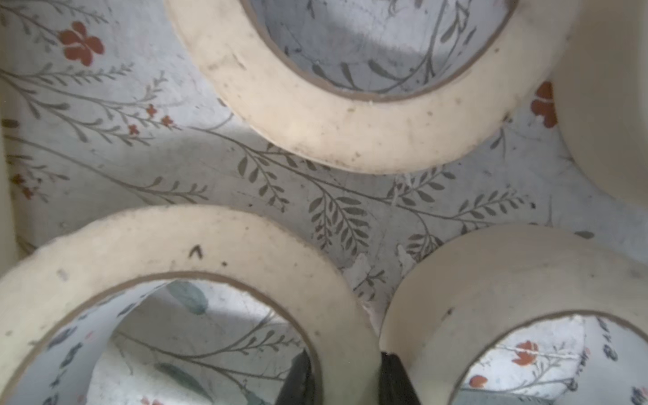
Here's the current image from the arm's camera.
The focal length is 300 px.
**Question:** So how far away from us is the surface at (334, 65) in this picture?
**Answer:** 0.115 meters.

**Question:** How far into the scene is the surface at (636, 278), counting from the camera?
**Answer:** 0.088 meters.

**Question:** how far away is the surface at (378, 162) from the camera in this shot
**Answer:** 0.085 meters.

